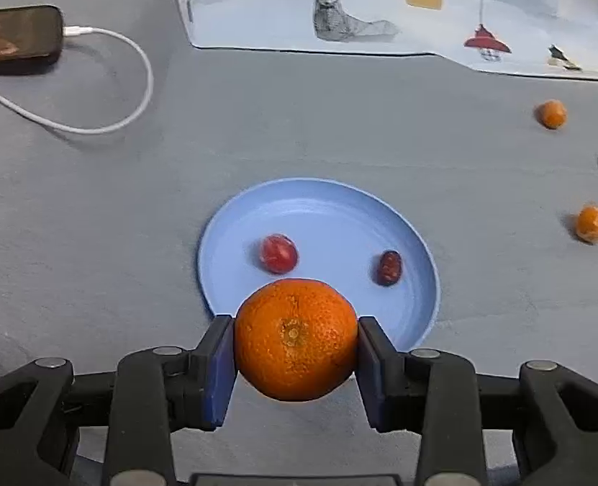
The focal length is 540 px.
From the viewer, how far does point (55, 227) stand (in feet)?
0.998

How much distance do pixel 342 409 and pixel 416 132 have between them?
0.344 metres

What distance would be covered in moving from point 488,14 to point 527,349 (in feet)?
1.845

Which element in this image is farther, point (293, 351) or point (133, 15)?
point (133, 15)

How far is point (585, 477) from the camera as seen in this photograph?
5.9 centimetres

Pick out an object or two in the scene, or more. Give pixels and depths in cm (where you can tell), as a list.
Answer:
- dark fruit [593, 223]: 51.3 cm
- shallow pale-blue round plate [314, 201]: 48.9 cm
- grey cloth-covered table [26, 223]: 28.8 cm
- white charging cable [83, 32]
- small orange fruit [550, 114]: 63.6 cm

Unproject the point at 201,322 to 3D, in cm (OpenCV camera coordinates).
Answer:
(-7.1, 5.8, 38.2)

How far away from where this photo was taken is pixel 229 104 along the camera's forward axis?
579mm

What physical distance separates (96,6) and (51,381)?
15.96 inches

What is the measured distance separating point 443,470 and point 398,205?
46.8 centimetres

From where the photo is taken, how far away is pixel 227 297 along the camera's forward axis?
412mm

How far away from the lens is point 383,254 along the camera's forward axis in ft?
1.511

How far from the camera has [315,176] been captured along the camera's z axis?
52.9cm

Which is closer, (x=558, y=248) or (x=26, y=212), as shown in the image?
(x=26, y=212)

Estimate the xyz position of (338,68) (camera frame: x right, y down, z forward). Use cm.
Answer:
(5.0, -21.9, 65.2)

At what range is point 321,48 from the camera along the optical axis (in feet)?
2.210

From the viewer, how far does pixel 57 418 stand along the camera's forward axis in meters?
0.080

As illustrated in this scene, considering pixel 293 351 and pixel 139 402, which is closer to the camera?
pixel 139 402
